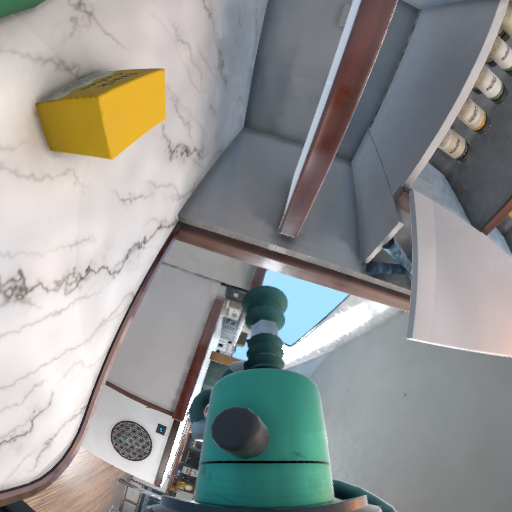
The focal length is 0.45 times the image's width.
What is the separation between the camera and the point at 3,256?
0.086 metres

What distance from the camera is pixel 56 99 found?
0.072 m

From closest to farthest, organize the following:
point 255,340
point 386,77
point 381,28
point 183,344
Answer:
point 255,340 → point 381,28 → point 386,77 → point 183,344

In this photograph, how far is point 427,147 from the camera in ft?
0.823

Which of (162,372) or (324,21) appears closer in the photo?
(324,21)

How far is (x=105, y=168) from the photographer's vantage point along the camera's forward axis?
17.5 cm

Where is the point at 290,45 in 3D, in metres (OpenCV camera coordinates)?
(0.088, -0.538, 0.405)

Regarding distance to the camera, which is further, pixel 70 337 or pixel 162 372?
pixel 162 372

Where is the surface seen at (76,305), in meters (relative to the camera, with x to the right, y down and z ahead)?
(-0.186, 0.051, 0.182)

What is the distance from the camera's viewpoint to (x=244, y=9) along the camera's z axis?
0.252 m

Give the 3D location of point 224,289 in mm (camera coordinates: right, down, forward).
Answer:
(-150, 160, 1077)

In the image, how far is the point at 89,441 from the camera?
1133 millimetres

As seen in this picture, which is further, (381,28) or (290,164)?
(290,164)

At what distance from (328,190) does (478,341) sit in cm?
45.9

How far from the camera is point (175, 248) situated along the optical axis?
114.3cm

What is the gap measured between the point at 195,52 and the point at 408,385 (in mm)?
1142

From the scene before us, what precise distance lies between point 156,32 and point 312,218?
0.416 metres

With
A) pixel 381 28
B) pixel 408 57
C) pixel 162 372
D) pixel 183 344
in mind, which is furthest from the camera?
pixel 183 344

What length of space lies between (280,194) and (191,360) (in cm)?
75.9

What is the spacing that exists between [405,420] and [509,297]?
0.643m

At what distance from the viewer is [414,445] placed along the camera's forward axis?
0.474 meters

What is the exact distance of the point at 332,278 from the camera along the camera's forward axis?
1.350 feet

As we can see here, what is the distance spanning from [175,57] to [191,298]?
0.961 metres
